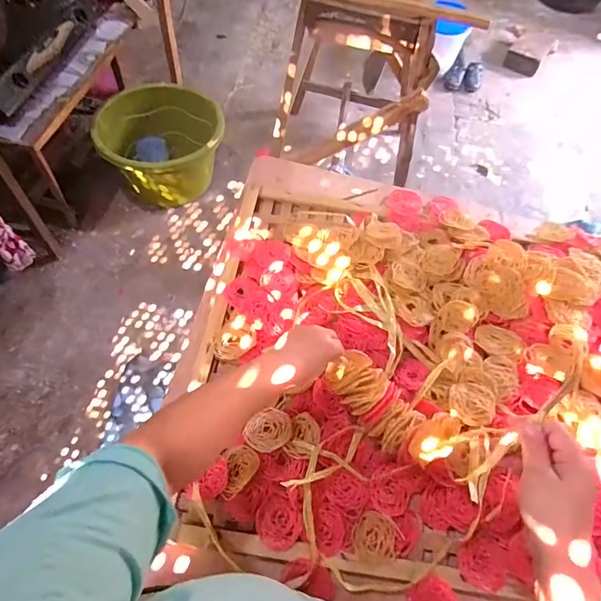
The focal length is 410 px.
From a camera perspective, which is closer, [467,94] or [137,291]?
[137,291]

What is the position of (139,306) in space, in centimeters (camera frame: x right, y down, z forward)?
(-60.9, 2.2, 154.7)

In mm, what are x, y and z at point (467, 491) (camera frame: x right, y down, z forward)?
(223, 256, 555)

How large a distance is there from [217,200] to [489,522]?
161.6cm

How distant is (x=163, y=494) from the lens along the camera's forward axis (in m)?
0.34

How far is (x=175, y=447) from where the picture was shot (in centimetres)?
38.4

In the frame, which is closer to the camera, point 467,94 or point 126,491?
point 126,491

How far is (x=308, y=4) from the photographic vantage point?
1.04m

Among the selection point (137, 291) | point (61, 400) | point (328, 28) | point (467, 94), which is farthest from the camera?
point (467, 94)

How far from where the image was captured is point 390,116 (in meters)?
1.20

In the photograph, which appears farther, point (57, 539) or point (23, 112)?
point (23, 112)

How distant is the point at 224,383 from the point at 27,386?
126.9cm

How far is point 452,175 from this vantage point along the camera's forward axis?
209.3cm

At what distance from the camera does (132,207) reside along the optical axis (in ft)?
5.83

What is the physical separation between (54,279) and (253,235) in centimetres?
124.9

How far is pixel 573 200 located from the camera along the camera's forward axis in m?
2.09

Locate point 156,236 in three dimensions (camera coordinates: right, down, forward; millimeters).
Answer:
(-602, -267, 1714)

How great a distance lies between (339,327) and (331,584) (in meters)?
0.35

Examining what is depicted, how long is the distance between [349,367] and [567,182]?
2.12 metres

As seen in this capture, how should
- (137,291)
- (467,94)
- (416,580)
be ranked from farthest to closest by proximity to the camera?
(467,94) → (137,291) → (416,580)

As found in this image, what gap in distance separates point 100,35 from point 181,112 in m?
0.38

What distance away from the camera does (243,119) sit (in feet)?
6.98

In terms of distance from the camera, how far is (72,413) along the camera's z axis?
131.0 cm
